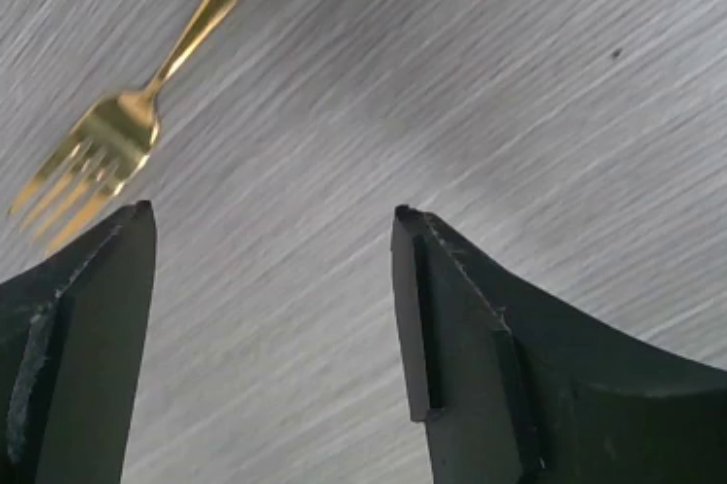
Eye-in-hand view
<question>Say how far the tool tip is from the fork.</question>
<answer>About 4.4 inches</answer>
